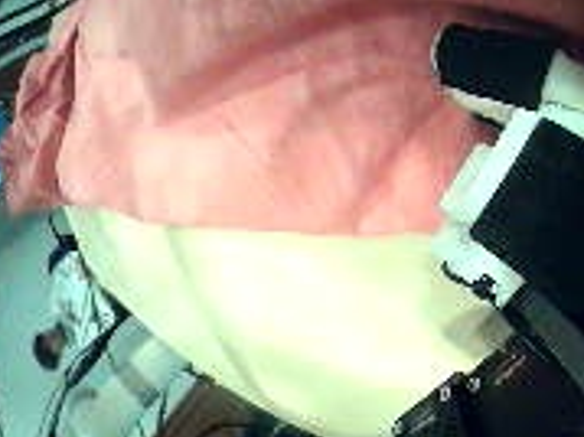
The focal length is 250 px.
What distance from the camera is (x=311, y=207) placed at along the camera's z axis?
9.7 centimetres

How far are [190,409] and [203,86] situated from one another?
190.1 centimetres

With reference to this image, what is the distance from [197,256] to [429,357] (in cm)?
15.5

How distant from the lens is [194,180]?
0.135 metres

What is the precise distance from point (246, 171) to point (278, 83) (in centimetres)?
3.9

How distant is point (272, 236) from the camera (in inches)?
4.58

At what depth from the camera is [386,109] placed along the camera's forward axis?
6.8 cm

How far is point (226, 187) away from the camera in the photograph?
4.78 inches

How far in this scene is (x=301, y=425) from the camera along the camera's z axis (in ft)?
0.832

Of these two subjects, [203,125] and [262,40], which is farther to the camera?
[203,125]

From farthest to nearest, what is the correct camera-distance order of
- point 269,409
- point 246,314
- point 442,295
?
point 269,409 → point 246,314 → point 442,295

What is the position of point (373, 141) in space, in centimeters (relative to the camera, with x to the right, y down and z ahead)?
(2.4, -2.5, 7.4)

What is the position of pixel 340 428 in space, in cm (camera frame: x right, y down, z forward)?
(3.6, 21.7, 19.7)

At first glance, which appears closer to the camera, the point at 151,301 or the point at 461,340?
the point at 461,340

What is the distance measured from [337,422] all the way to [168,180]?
0.825ft

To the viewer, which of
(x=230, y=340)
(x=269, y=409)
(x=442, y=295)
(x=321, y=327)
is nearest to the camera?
(x=442, y=295)

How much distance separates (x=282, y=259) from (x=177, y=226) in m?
0.088

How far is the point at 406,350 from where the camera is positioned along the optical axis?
100mm

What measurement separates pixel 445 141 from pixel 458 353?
0.094 m

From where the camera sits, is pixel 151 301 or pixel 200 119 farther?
pixel 151 301

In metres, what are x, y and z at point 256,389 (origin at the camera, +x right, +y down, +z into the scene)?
(-0.055, 0.198, 0.256)

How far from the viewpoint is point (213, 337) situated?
0.234 metres

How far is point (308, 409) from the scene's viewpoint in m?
0.207
